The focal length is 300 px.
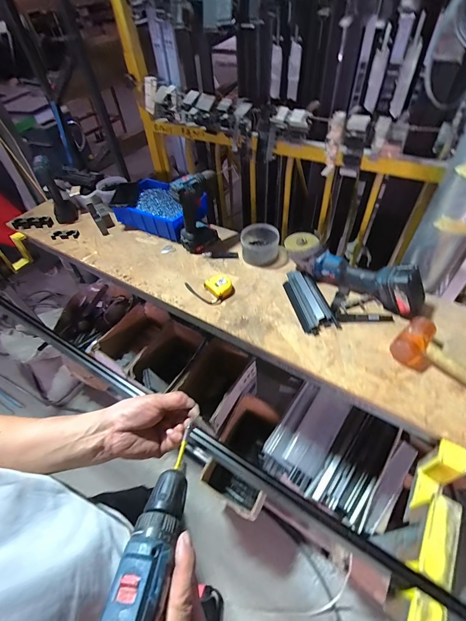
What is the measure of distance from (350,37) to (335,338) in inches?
31.77

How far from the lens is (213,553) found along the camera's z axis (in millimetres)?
1202

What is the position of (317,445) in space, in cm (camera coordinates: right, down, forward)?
(27.0, 42.9, 95.2)

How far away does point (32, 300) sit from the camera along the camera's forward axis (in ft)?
7.374

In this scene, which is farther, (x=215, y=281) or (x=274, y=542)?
(x=274, y=542)

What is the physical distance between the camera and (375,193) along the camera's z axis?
90.9cm

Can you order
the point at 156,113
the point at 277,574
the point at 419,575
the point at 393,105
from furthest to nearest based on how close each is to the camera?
the point at 277,574 > the point at 156,113 > the point at 393,105 > the point at 419,575

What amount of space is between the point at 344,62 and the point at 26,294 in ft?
8.198

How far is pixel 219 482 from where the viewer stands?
113.8cm

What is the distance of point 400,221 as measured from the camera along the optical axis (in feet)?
3.335

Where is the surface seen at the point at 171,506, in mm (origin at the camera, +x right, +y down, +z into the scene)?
(-63, 203, 309)

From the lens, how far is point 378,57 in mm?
766

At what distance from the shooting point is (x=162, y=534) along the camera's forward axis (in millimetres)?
280

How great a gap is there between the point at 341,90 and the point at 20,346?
1.880m

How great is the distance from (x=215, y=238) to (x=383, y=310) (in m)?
0.565

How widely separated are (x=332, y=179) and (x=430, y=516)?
0.845m

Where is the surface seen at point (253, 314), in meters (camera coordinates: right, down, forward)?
(0.053, 0.011, 0.791)

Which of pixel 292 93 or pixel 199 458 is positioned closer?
pixel 292 93

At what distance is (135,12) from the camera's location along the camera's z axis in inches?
32.66

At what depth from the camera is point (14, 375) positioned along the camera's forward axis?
1.878 metres

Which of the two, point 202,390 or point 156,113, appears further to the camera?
point 202,390

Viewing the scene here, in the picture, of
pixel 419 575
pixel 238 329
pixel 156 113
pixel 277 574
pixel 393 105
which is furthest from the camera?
pixel 277 574

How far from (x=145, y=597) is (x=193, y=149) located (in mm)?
1241
